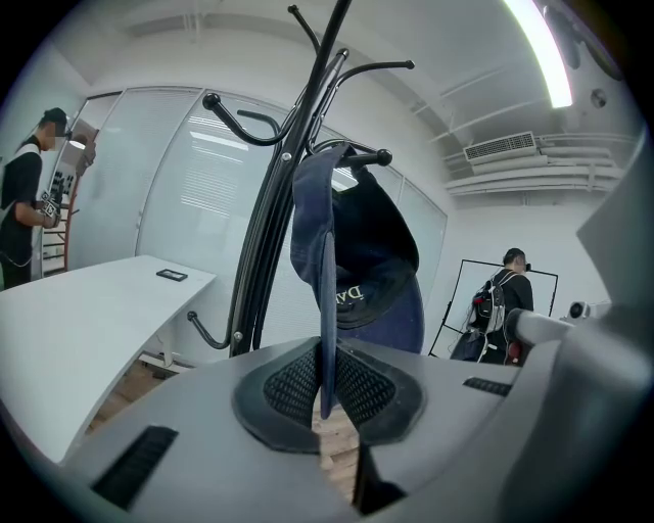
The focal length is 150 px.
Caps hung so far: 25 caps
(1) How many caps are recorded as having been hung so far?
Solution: The record states that 25 caps have been hung so far.
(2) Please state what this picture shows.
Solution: The picture shows a wide-angle view of a room in which a dark cap is positioned at a gripper in front of a black coat rack.
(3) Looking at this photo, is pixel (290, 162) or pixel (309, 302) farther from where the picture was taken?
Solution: Out of pixel (290, 162) and pixel (309, 302), the one further from the camera is pixel (309, 302).
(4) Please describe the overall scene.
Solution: A gripper with dark textured pads is in the foreground, with a dark blue cap at its jaws and a black coat rack with curved hooks behind it. A white table stands to the left, and large glass panels line the wall of the bright room. People wearing dark clothing and caps are visible on either side of the room.
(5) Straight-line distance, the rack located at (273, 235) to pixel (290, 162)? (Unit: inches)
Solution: Straight-line distance, the rack located at (273, 235) to pixel (290, 162): 3.8 in.
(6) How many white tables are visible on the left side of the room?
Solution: There is one white table on the left side of the room.
